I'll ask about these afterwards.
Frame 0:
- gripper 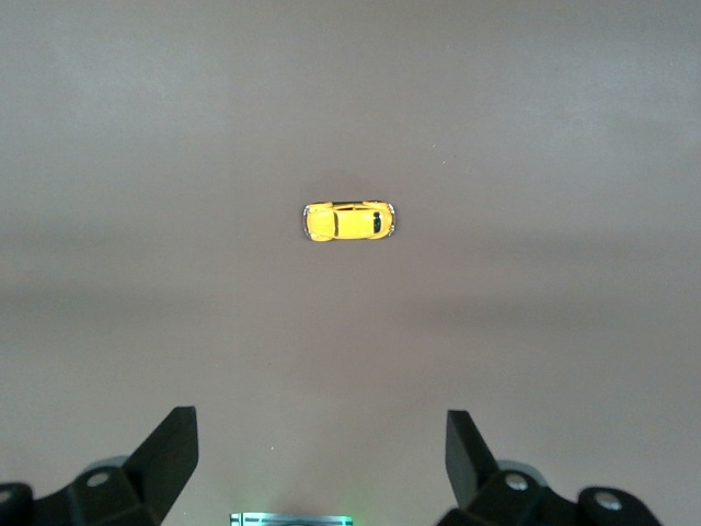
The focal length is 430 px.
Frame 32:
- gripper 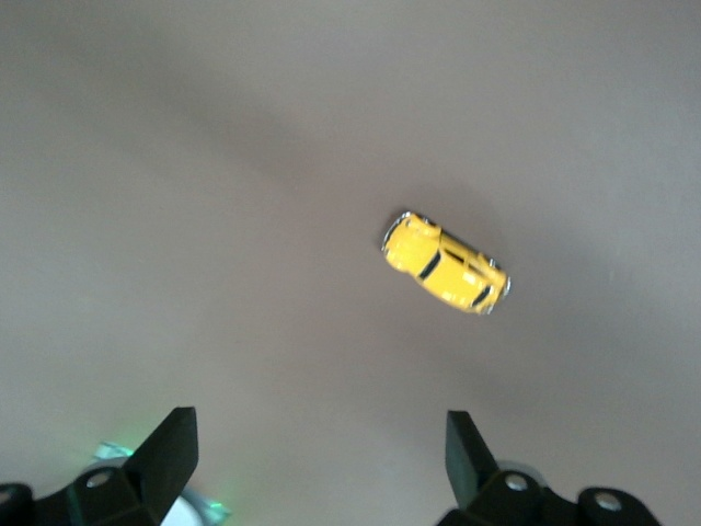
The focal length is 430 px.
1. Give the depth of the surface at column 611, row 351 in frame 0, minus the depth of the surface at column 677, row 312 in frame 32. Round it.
24cm.
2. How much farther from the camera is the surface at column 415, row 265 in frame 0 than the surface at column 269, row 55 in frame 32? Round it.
24cm.
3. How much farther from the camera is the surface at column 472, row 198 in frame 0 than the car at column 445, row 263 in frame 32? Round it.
20cm.
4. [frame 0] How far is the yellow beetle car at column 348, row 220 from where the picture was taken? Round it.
51cm.
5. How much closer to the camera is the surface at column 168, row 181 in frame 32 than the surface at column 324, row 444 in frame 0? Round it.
26cm.
